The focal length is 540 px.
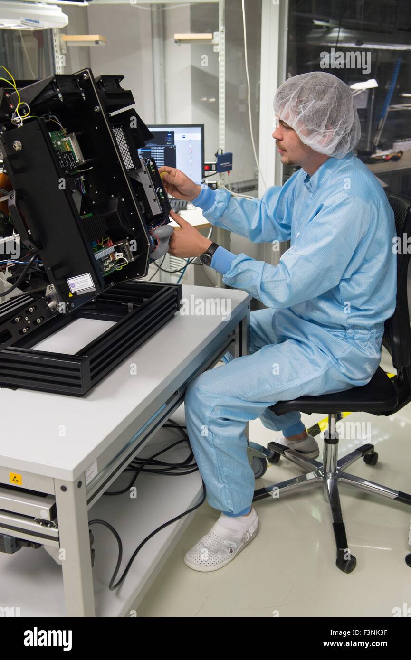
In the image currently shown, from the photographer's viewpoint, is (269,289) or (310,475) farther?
(310,475)

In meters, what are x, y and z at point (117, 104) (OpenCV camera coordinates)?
(-0.22, -0.56, 1.35)

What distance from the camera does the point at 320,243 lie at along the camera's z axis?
1.46 m

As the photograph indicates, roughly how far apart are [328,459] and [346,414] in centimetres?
69

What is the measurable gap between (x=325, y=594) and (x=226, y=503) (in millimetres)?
383

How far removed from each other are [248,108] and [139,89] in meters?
0.79

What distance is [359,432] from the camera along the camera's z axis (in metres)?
2.40

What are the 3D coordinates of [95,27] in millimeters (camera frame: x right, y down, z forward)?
(-748, -2053, 3676)

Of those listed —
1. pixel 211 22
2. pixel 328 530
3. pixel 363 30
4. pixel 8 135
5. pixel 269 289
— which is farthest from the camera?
pixel 211 22

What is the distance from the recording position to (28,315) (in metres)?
1.34

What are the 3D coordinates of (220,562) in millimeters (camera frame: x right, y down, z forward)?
(46, 711, 1654)

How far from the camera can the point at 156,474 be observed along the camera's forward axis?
166 cm

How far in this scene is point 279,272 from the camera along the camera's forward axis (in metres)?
1.50

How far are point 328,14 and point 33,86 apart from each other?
259 centimetres

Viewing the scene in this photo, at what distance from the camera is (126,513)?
1.50 m

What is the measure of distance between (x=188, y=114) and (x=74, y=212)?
9.26 ft

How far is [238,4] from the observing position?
3.36 metres

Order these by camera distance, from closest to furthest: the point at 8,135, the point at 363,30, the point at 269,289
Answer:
the point at 8,135 → the point at 269,289 → the point at 363,30

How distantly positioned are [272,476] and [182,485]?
610mm

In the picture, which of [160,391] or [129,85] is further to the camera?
[129,85]

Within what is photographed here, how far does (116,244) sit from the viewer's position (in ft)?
4.35

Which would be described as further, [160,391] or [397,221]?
[397,221]

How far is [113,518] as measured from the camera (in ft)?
4.87
